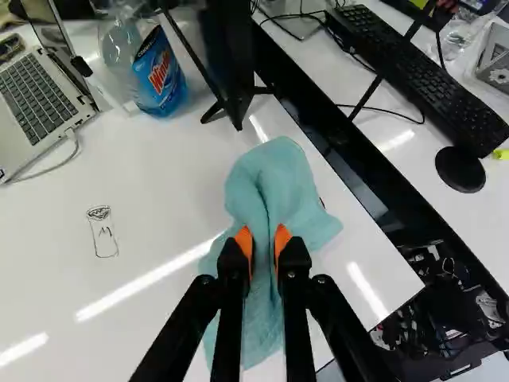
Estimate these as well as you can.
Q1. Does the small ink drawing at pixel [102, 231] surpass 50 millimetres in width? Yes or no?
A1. no

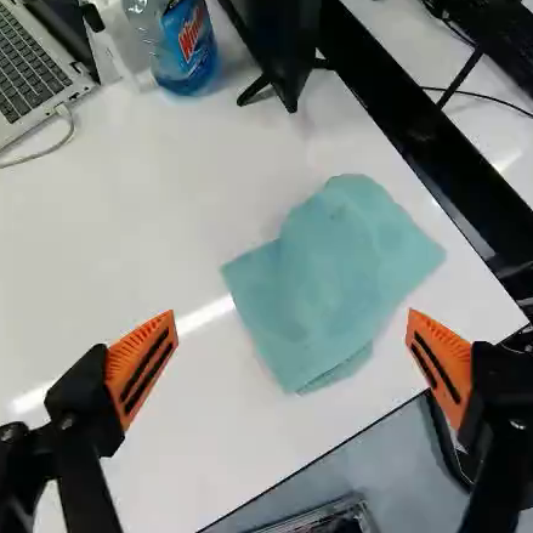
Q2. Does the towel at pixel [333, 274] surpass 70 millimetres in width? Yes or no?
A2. yes

